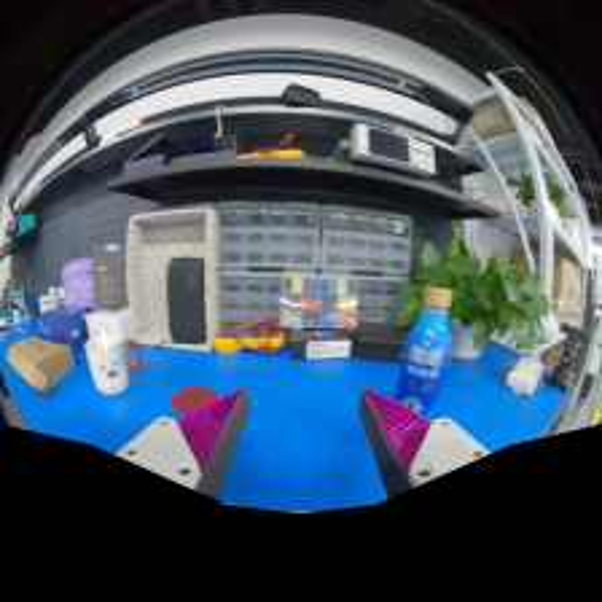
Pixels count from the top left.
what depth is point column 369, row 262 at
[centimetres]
~65.0 cm
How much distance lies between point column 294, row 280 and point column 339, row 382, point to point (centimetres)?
~27.8 cm
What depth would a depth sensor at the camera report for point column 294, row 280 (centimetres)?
~59.5 cm
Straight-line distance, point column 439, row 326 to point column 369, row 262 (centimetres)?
~45.3 cm
